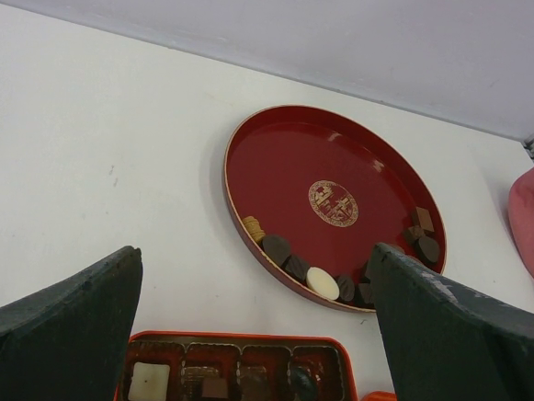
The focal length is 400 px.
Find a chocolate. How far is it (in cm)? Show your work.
Location: (277, 247)
Edge pixels: (264, 236), (287, 258)
Size in the image = sqrt((287 - 264)^2 + (258 - 236)^2) = 32 px
Actual size ≈ 3.3 cm
Distance from the camera = focal length * actual size / size in the image = 400 * 3.3 / 32 = 41.2 cm
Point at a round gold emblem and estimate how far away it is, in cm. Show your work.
Location: (333, 202)
Edge pixels: (313, 183), (352, 222)
Size in the image = sqrt((352 - 313)^2 + (222 - 183)^2) = 55 px
Actual size ≈ 6.9 cm
Distance from the camera = focal length * actual size / size in the image = 400 * 6.9 / 55 = 50.2 cm
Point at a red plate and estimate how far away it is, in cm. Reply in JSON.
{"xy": [306, 160], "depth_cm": 53.0}
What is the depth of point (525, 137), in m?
0.86
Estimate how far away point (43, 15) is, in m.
0.51
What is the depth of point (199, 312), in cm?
36.1
